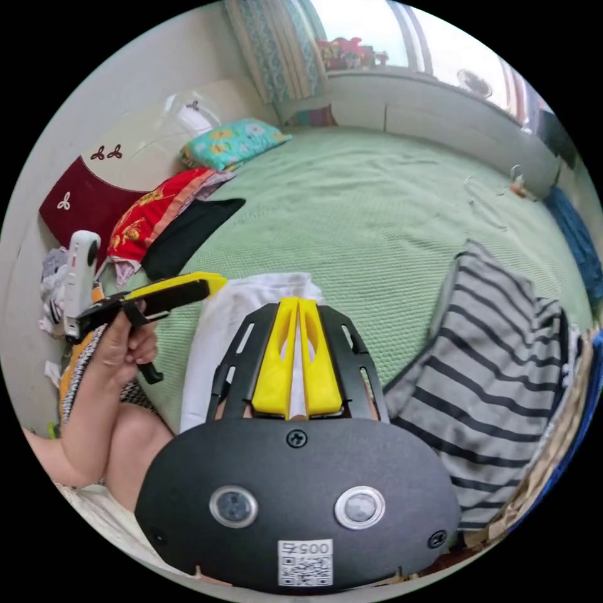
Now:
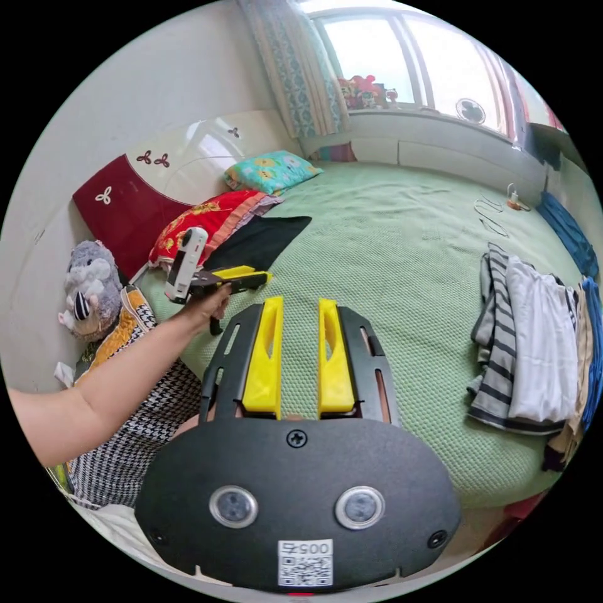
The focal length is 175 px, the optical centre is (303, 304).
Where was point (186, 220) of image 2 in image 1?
[133, 212]
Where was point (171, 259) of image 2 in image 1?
[118, 258]
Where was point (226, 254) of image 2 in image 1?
[157, 251]
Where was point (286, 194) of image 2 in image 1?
[241, 168]
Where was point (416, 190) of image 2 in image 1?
[393, 159]
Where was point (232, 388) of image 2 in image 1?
on the gripper
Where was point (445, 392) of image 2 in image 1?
hidden
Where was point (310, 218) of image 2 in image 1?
[244, 201]
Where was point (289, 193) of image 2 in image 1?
[245, 166]
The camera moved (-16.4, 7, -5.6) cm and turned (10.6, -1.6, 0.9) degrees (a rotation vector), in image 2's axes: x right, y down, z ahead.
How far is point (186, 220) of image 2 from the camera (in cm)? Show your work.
Match in image 1: (133, 212)
Lens distortion: too large to triangulate
Estimated depth ~ 50.2 cm
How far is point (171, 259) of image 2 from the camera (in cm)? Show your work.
Match in image 1: (118, 258)
Lens distortion: too large to triangulate
Estimated depth ~ 44.2 cm
